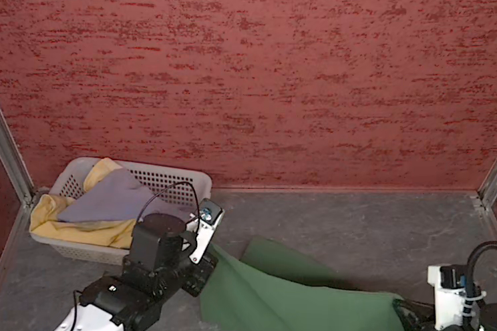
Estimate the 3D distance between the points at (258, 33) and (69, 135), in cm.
50.6
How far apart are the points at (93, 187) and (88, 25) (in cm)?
36.6
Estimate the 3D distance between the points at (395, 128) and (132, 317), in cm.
82.2
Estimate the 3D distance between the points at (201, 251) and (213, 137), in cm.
49.2
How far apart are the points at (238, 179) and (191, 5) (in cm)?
46.3
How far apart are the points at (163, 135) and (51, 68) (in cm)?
27.6
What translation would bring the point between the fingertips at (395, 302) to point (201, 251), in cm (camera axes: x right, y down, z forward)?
-31.1, -8.4, -6.2
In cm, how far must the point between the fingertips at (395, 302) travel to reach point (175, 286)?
36.4
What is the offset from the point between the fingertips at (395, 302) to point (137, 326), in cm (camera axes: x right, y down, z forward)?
-37.8, 0.1, -20.6
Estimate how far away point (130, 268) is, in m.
0.62
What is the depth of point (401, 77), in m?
1.03
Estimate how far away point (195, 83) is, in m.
1.03
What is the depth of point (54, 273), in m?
1.09
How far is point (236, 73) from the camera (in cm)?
101.7
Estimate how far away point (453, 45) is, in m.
0.98
